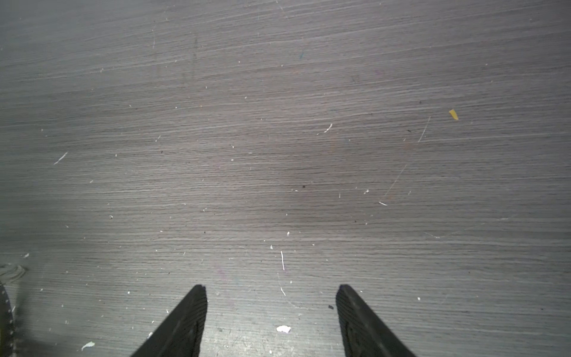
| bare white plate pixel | Not visible |
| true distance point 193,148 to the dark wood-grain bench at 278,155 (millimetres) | 101 |
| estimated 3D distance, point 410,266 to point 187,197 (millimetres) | 231 |
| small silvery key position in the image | No small silvery key in this image |
